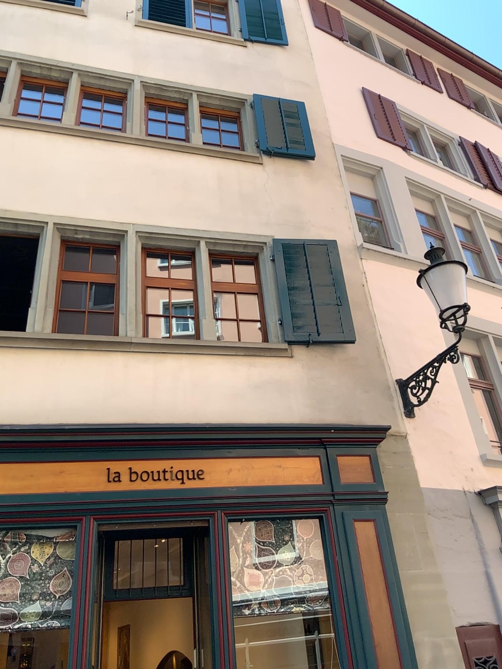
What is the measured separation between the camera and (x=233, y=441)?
16.3 feet

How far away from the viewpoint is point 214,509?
15.2 feet

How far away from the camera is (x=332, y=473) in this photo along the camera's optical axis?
497 centimetres

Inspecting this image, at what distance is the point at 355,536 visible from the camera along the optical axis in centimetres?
471

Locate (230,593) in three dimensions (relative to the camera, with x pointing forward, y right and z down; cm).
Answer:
(436, -17, 203)

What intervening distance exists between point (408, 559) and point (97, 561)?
259 centimetres

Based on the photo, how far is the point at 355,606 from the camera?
4434mm

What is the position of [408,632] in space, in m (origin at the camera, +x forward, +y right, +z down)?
(4.41, 1.23, 2.36)

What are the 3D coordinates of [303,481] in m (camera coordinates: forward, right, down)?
(4.94, 0.45, 1.31)

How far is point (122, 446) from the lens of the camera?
4.71 metres

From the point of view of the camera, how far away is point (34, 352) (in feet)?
16.3

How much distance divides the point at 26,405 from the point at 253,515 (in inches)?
83.9

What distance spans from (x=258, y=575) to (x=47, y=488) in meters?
1.85

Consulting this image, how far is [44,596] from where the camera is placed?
4184 mm

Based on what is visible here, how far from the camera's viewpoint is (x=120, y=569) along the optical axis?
14.5 feet
